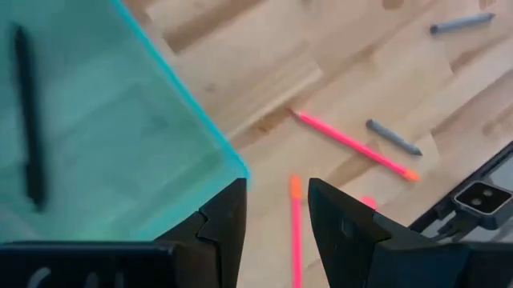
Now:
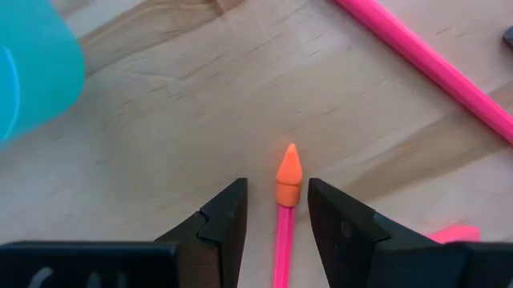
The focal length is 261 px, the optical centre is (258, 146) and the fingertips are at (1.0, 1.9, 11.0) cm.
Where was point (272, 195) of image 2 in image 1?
[288, 195]
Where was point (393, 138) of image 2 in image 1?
[334, 166]
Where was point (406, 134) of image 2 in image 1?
[339, 164]
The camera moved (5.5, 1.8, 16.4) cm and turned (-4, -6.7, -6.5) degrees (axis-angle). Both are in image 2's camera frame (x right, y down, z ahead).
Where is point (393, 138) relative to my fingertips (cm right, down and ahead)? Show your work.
Same point in image 1: (334, 166)
Lens distortion: small
With the camera's turn undone = (334, 166) rotated by (4, 6.7, 6.5) degrees = (366, 159)
Disparity in x = 366 − 393 = -27 px
Pixels from centre = 366 − 258 = 108 px
Depth = (focal length × move right − pixels from centre × move ahead) ÷ disparity = (261 × 5.5 − 108 × 16.4) ÷ (-27) = (1435.5 − 1771.2) ÷ (-27) = -335.7 ÷ (-27) = 12.4 cm
Right of the camera = (x − centre x) × depth ÷ focal length = (393 − 258) × 12.4 ÷ 261 = 6.4 cm
Down from the camera = (y − centre y) × depth ÷ focal length = (138 − 146) × 12.4 ÷ 261 = -0.4 cm
From the fingertips = (right, down, depth) − fingertips = (6.4, -0.4, 12.4) − (1.0, 1.9, 11.0) = (5.4, -2.3, 1.4) cm
Would the fingertips close on that exact spot? no
